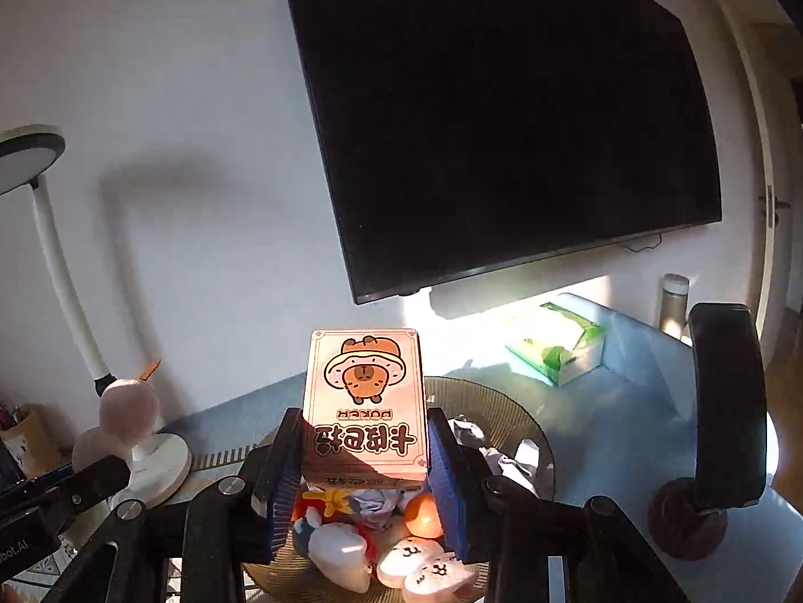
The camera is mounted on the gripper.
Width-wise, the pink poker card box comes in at 0.040 metres.
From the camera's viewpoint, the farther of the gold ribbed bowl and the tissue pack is the tissue pack.
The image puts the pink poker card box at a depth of 0.112 metres.
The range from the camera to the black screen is 0.340 metres.
